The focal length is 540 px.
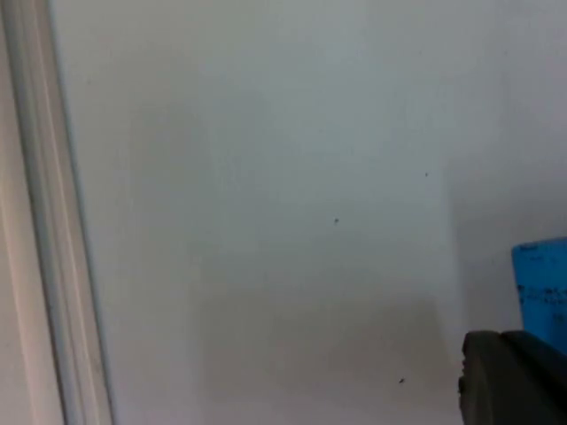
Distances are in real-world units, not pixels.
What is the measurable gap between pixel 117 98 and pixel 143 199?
2.7 cm

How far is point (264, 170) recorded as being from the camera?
144 mm

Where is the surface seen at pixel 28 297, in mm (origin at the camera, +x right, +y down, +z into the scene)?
(-62, 18, 132)

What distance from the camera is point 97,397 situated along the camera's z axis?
0.132 metres

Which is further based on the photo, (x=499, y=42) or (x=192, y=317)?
(x=499, y=42)

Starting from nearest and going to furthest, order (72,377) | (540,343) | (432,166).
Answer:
(540,343), (72,377), (432,166)

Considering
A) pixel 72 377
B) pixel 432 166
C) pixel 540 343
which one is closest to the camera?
pixel 540 343

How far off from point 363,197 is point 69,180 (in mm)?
76

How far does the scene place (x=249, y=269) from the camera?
14.1cm

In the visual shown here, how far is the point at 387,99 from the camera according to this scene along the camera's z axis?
0.152 m

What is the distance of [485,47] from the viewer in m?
0.158

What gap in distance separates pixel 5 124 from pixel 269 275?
2.97 inches

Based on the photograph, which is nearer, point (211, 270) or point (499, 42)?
point (211, 270)

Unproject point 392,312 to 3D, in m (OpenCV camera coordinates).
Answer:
(0.028, 0.024, 0.146)

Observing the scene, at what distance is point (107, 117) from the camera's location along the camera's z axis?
0.457 feet

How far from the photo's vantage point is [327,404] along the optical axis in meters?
0.140

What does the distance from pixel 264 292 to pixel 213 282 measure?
14 millimetres

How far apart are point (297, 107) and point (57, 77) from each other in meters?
0.062

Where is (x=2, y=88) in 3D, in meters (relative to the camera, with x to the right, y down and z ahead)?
(-0.070, -0.033, 0.136)

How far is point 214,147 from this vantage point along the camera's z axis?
14.3 cm

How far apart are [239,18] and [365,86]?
0.127 ft

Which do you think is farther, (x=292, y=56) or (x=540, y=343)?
(x=292, y=56)

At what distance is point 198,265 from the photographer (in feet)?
0.456
